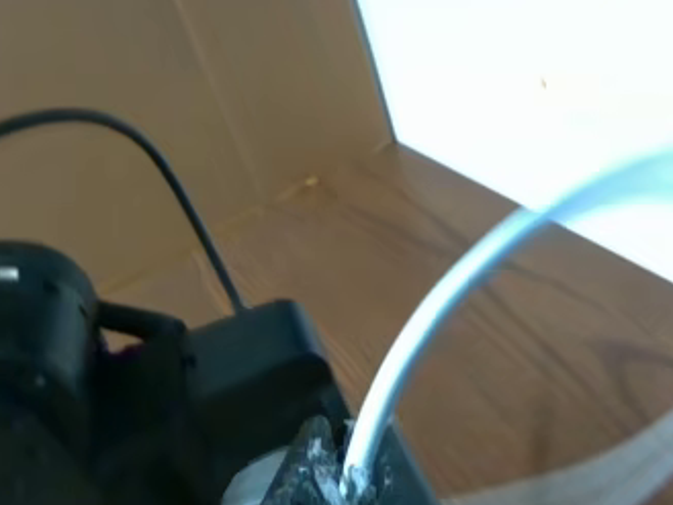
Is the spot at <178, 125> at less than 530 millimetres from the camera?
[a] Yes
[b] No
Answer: b
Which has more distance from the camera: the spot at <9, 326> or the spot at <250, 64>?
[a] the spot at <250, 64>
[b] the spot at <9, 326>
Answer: a
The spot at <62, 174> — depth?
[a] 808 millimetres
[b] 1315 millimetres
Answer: a
